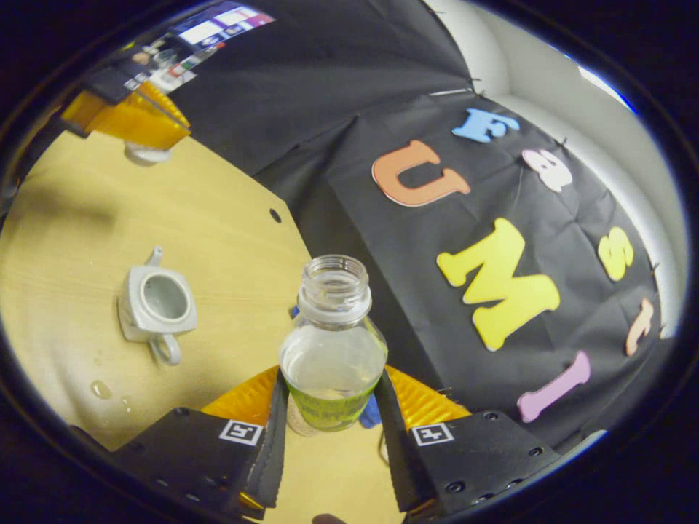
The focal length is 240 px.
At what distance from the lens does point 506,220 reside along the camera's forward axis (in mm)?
679

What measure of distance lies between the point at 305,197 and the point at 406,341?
75.5 centimetres

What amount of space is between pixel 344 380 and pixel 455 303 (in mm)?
629

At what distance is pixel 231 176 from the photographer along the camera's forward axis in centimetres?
68.4

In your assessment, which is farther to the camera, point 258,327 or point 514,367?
point 514,367

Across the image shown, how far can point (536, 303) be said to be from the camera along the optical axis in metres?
0.543

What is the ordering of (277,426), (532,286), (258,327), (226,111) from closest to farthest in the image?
(277,426)
(258,327)
(532,286)
(226,111)

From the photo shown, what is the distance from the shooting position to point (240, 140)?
2.756ft

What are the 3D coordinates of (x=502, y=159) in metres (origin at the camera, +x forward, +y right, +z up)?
(0.780, 0.694, 0.528)

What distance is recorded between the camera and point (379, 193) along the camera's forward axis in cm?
85.4

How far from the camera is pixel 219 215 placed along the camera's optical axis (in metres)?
0.467

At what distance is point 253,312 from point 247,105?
37.26 inches

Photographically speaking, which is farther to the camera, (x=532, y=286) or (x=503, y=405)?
(x=532, y=286)

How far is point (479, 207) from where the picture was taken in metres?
0.728

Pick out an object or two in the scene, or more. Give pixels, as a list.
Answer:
- uncapped water bottle [333,342]
- white teapot [158,302]
- teapot lid [145,153]

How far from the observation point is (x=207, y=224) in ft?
1.347

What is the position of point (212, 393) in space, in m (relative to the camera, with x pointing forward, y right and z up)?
(0.190, -0.155, -0.169)

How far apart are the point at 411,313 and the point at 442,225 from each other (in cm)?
34.7
